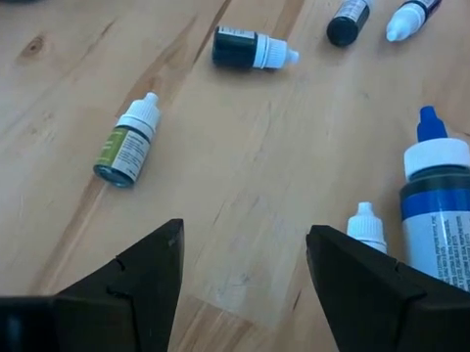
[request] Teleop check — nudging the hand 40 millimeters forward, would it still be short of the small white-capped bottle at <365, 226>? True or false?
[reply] false
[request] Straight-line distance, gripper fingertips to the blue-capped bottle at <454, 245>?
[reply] Something like 8.3 centimeters.
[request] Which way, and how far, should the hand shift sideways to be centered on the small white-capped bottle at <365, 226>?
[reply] Should be 5.4 centimeters to the right.
